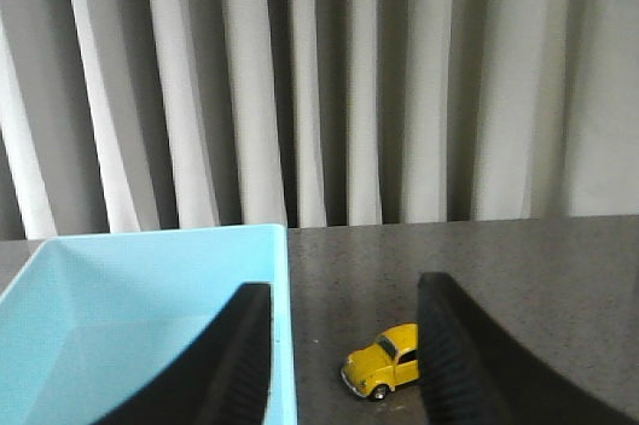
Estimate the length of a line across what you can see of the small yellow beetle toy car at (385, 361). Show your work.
Physical size ≈ 4.4 cm
Edge pixels: (374, 343), (399, 385)
Apparent size = √((399 − 374)² + (385 − 343)²) = 49 px
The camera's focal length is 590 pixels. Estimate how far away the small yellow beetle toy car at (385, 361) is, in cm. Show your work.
Distance from the camera = focal length × physical size ÷ apparent size = 590 × 4.4 ÷ 49 = 53.0 cm
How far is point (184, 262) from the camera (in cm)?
62.0
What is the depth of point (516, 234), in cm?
81.9
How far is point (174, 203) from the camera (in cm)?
88.2
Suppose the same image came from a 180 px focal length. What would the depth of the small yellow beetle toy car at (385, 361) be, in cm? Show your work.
Distance from the camera = focal length × physical size ÷ apparent size = 180 × 4.4 ÷ 49 = 16.2 cm
